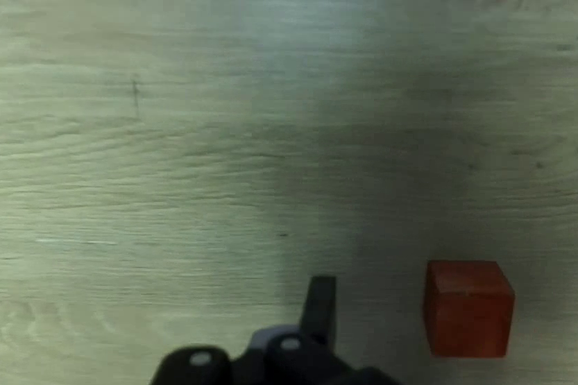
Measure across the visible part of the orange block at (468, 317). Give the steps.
True size ~ 5.2 cm
Endpoints: (468, 357), (469, 260)
Apparent size = sqrt((469 - 468)**2 + (357 - 260)**2) = 97 px
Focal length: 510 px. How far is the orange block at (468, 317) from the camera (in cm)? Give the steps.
Distance from the camera = focal length * true size / apparent size = 510 * 5.2 / 97 = 27.3 cm
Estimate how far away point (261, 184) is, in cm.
26.5
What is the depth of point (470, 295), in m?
0.251
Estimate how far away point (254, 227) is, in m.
0.275
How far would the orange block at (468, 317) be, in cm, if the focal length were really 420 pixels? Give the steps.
Distance from the camera = focal length * true size / apparent size = 420 * 5.2 / 97 = 22.5 cm
